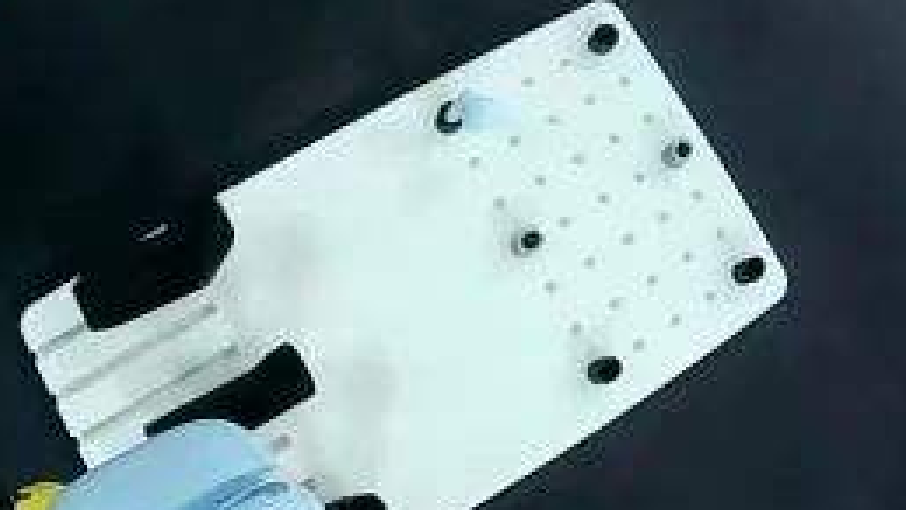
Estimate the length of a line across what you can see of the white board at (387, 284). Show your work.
Physical size ≈ 15.7 cm
Edge pixels: (309, 148), (505, 486)
Size in pixels = √((505 - 309)² + (486 - 148)²) = 391 px
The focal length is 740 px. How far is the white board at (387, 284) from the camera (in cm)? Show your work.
Depth = focal length · physical size / size in pixels = 740 · 15.7 / 391 = 29.7 cm
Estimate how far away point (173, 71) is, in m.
0.306
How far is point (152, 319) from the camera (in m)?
0.281
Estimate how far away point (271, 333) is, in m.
0.284
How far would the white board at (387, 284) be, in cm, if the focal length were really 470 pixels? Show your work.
Depth = focal length · physical size / size in pixels = 470 · 15.7 / 391 = 18.9 cm
